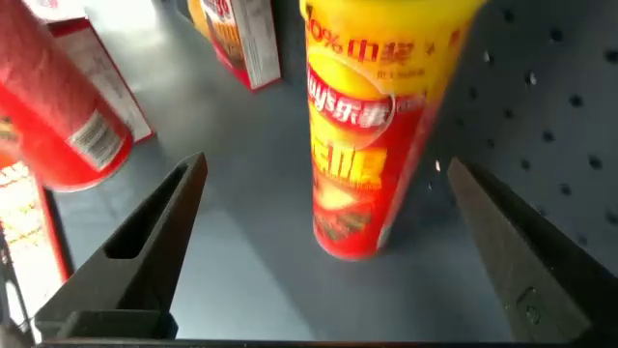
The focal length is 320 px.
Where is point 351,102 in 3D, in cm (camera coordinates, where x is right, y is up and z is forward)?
(1.9, 3.1, 13.5)

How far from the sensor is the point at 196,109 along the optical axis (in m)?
0.400

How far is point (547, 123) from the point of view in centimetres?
20.6

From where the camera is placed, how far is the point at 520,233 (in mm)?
80

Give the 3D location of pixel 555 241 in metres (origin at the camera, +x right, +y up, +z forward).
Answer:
(0.062, -0.017, 0.078)

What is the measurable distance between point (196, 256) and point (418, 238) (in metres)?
0.194

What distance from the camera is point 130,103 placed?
32.8cm

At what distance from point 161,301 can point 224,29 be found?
0.365 metres

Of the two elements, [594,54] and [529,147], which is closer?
[594,54]

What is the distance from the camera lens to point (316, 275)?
0.256m

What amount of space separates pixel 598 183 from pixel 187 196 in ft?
0.812

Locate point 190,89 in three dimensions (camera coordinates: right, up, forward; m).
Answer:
(-0.161, 0.116, 0.428)

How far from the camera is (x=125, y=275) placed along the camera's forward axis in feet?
0.230

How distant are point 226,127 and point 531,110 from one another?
29.9 cm

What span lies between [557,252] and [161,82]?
48.0 centimetres

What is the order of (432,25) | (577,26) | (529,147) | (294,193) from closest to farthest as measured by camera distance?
(432,25) < (577,26) < (529,147) < (294,193)

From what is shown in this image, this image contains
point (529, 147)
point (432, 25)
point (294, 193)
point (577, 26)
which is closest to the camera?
point (432, 25)

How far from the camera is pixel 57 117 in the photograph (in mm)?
186

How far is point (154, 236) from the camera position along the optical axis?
0.080m

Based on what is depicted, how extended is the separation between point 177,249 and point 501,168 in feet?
0.816

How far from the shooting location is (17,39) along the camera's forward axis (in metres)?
0.161

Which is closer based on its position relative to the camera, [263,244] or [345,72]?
[345,72]
